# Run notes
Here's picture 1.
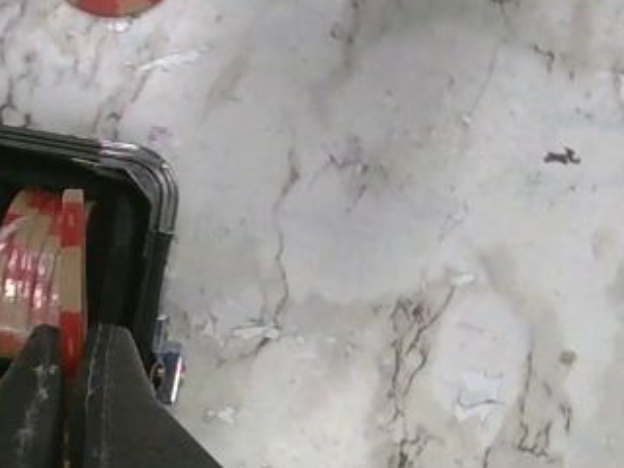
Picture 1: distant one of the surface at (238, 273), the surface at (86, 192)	surface at (238, 273)
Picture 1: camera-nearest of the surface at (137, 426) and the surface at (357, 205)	surface at (137, 426)
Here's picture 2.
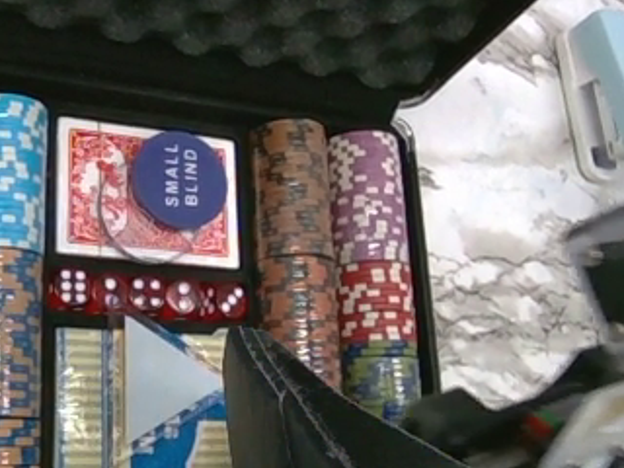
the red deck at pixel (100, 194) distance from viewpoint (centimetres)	37.5
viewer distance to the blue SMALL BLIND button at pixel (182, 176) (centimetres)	39.2
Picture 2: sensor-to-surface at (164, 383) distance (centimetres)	35.8
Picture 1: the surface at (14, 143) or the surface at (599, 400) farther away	surface at (599, 400)
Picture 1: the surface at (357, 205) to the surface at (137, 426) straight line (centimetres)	14.3
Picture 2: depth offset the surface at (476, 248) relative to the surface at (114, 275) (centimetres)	15.8
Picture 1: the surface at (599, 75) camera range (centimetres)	24.2
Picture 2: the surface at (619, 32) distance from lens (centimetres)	58.2
